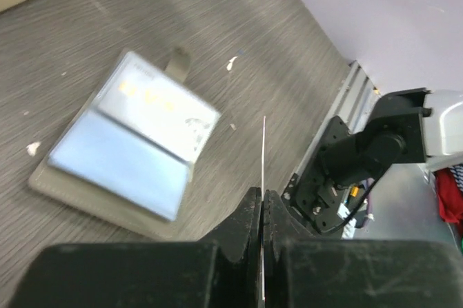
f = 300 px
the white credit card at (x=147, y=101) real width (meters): 0.057
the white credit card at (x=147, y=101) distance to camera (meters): 0.251
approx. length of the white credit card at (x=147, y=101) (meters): 0.093
